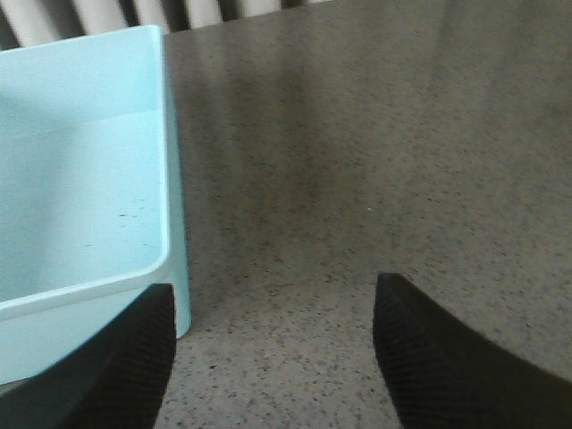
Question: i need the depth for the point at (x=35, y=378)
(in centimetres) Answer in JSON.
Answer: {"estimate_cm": 7.3}

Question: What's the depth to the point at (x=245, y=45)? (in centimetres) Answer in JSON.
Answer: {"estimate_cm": 62.1}

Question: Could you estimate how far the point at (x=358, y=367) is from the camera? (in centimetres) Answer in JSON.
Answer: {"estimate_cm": 30.5}

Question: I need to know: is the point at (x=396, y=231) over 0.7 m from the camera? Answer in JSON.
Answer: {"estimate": false}

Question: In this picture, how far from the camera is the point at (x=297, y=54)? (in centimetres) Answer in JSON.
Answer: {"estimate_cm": 59.3}

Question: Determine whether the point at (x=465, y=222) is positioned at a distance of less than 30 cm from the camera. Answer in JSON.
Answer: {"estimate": false}

